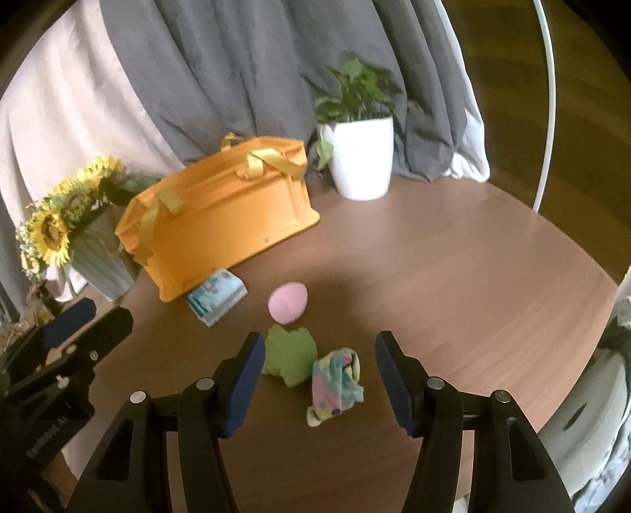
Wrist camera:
point 346,109 vs point 328,418 depth delta (centimeters):
14.9
point 508,247 depth (from camera) (centimeters):
28.4
depth at point 275,408 (centimeters):
19.6
depth reading for point 206,181 (centimeters):
26.2
nearest pick (point 231,385, point 189,309):
point 231,385
direct distance point 275,408–point 206,181 (centimeters):
26.5
direct distance point 189,309–point 231,385 (centimeters):
27.8
